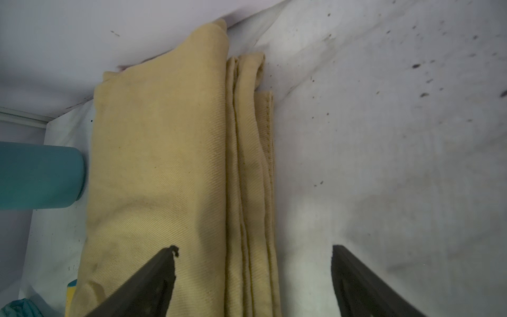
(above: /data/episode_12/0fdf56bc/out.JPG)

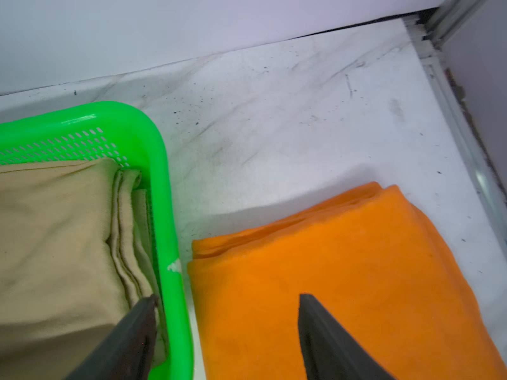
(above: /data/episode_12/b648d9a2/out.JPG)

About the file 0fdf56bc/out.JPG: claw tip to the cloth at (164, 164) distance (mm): 103
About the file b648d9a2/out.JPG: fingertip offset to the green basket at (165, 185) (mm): left 54, up 5, forward 108
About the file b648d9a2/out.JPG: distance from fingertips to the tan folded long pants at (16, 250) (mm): 266
